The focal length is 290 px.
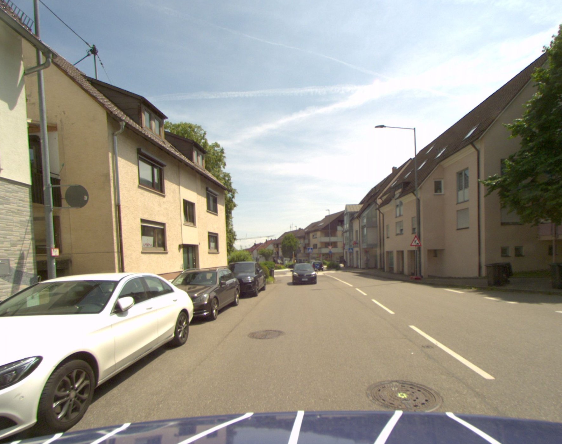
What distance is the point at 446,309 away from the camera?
28.4 feet

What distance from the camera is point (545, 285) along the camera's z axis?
1198cm

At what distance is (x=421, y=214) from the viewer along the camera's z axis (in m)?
22.2

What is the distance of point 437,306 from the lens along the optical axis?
365 inches

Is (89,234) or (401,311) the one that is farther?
(89,234)

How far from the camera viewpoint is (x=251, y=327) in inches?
288

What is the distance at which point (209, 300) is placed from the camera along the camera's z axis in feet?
25.8

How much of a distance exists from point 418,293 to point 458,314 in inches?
208

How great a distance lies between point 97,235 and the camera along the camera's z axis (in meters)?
10.8

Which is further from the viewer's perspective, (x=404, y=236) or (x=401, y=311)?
(x=404, y=236)

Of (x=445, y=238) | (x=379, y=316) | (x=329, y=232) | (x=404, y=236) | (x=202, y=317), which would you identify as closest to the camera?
(x=202, y=317)

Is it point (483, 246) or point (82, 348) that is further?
point (483, 246)

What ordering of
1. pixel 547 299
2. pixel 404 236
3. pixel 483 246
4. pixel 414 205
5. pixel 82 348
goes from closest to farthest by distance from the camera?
pixel 82 348, pixel 547 299, pixel 483 246, pixel 414 205, pixel 404 236

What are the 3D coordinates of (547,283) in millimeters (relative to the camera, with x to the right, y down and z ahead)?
(12635, 2841, 12516)

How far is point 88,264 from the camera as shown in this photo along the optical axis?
1078cm

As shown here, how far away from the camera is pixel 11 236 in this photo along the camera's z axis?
23.3 ft

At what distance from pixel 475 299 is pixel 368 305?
4530mm

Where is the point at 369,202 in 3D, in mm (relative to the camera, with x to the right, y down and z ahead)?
(13283, -2681, 42951)

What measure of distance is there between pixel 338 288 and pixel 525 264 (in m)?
11.9

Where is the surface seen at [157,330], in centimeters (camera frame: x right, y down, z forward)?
(-195, 172, 454)

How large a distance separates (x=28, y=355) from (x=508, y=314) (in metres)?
10.2

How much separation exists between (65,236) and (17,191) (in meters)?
4.08

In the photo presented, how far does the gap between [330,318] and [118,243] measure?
804cm
